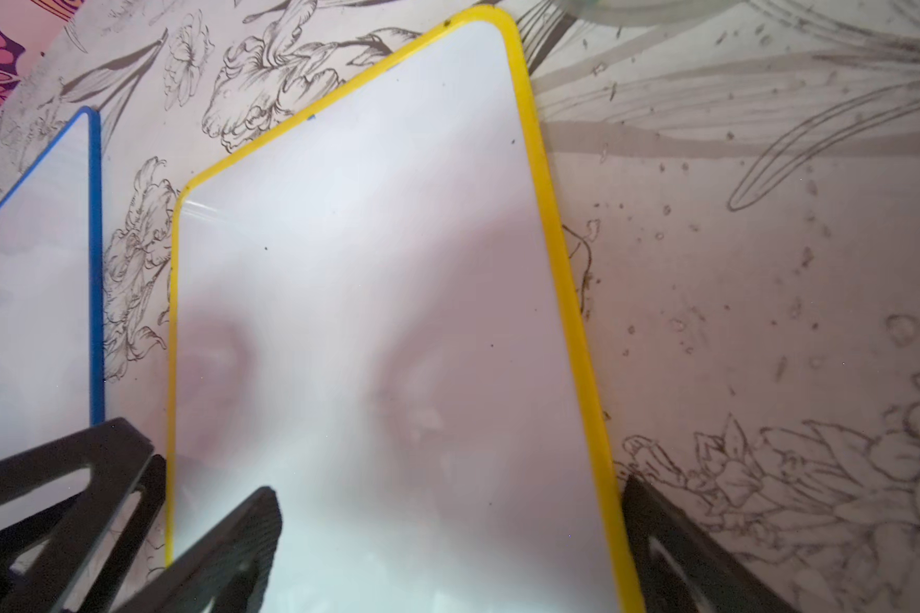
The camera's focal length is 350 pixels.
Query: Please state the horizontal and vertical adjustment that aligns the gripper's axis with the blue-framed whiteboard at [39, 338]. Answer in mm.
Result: left by 332; down by 59
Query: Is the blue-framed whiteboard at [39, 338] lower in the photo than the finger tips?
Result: no
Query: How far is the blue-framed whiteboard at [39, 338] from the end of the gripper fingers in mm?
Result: 380
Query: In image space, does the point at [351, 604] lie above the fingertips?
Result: no
